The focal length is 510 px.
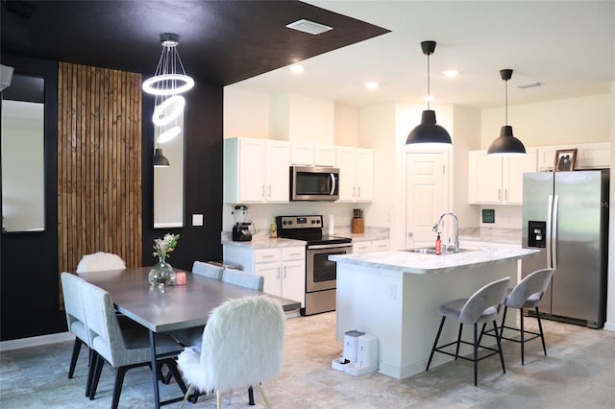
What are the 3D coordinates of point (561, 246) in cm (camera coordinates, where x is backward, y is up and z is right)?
(-555, -45, 276)

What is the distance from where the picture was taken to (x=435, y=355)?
407 centimetres

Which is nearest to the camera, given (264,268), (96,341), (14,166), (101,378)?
(96,341)

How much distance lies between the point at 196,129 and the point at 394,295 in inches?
117

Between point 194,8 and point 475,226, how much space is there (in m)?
5.17

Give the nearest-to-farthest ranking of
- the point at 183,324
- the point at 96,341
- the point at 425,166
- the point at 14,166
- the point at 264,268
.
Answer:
the point at 183,324 → the point at 96,341 → the point at 14,166 → the point at 264,268 → the point at 425,166

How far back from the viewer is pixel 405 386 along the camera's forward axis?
11.9ft

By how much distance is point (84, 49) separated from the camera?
4.26m

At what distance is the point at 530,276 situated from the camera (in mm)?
4020

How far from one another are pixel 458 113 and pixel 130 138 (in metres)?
4.24

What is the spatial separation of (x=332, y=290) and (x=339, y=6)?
3.55m

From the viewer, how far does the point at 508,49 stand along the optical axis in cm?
422

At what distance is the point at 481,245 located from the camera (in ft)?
20.9

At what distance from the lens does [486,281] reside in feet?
15.3

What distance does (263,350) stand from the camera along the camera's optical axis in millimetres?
2688

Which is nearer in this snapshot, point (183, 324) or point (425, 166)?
point (183, 324)

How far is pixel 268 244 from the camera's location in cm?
550

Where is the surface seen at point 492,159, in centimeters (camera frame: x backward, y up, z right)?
(-671, 59, 243)

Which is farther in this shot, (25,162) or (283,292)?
(283,292)

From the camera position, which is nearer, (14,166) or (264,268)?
(14,166)

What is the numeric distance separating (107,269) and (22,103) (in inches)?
65.8

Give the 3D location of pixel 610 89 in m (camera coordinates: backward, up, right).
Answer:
(-5.59, 1.26, 3.32)

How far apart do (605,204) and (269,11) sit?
4.14m
